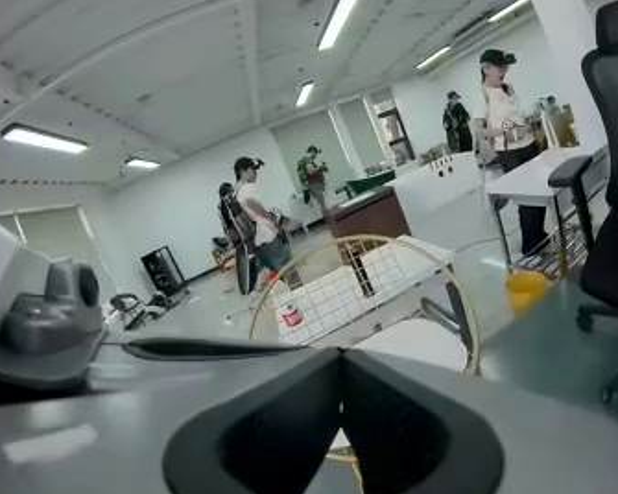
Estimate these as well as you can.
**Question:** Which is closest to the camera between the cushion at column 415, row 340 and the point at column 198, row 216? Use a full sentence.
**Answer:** Comparing how far the cushion at column 415, row 340 and the point at column 198, row 216 are from the camera, the nearer is the cushion at column 415, row 340.

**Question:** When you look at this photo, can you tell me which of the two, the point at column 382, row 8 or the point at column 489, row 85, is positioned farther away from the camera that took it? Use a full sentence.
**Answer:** Of the pair the point at column 382, row 8 and the point at column 489, row 85, the one farther out is the point at column 382, row 8.

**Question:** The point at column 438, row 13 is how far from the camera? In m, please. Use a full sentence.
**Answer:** The point at column 438, row 13 appears at a camera distance of 3.07 m.

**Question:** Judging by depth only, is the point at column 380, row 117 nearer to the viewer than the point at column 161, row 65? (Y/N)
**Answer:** N

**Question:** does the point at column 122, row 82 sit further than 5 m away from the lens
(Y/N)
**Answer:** N

